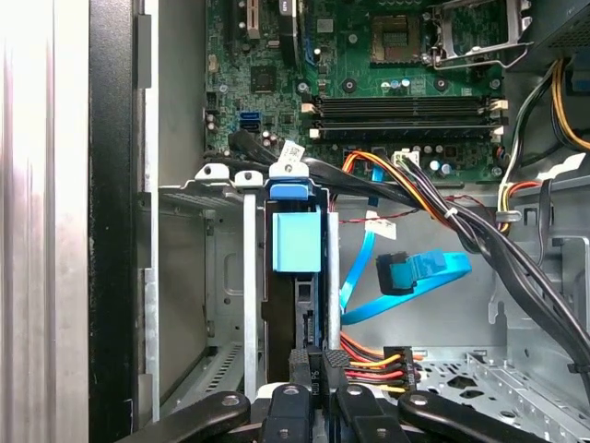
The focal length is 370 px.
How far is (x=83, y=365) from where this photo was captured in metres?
0.33

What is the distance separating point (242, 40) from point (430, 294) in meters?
0.27

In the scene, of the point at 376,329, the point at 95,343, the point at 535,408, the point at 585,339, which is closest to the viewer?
the point at 95,343

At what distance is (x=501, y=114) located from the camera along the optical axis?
0.29 m

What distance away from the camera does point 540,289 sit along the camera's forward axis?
20.7 cm

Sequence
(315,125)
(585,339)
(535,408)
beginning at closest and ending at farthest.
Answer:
1. (585,339)
2. (535,408)
3. (315,125)

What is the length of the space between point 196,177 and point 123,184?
0.03m

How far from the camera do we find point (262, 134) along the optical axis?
0.30 m

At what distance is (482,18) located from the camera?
292mm

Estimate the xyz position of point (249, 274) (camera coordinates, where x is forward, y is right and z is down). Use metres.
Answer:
(0.165, -0.020, 0.022)

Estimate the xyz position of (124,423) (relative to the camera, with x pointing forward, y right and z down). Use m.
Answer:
(0.146, -0.068, 0.080)

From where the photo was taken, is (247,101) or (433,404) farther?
(247,101)

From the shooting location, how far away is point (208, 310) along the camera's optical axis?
0.32 metres

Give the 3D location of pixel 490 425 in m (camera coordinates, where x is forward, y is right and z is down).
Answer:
(0.096, 0.052, 0.053)

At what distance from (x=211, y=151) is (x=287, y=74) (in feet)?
0.31

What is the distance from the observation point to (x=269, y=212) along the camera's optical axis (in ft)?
0.54

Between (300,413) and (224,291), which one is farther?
(224,291)

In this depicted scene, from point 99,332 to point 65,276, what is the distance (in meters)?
0.22

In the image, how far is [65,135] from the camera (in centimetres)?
33.0

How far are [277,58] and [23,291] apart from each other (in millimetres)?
307

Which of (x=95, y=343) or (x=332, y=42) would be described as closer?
(x=95, y=343)

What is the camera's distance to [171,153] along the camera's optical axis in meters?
0.23

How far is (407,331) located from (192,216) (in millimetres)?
204
